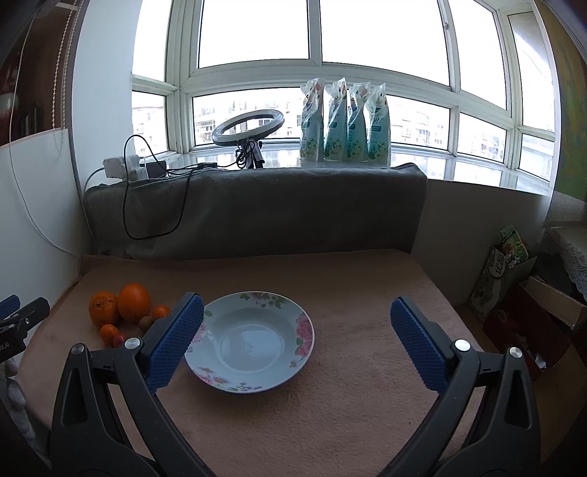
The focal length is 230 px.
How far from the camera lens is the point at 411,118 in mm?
1068

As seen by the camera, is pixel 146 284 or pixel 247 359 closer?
pixel 247 359

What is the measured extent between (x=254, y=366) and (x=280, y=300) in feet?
0.373

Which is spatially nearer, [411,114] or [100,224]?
[100,224]

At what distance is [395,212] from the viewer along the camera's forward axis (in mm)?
444

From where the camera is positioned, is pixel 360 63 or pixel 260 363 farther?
pixel 360 63

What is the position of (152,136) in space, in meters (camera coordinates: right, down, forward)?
(-0.676, -0.451, 0.848)

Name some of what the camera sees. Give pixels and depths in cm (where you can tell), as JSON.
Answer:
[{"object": "grey blanket-covered ledge", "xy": [256, 209], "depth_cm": 41.8}, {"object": "ring light", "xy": [247, 127]}, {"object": "oranges", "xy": [121, 303], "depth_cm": 28.9}]

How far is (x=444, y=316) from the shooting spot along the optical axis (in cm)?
30.2

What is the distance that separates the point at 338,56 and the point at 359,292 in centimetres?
117.2

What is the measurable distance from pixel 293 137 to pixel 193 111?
1.905ft

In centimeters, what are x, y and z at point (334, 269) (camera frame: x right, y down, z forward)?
(7.8, 7.7, 44.0)

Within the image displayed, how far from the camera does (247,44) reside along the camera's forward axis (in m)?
0.859

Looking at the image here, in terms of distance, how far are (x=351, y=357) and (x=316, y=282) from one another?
0.169 m

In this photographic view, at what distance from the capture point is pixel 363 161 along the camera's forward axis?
0.579 meters

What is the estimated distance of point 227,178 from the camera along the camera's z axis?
1.323 feet

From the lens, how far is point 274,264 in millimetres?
457

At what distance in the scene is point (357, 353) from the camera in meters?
0.268
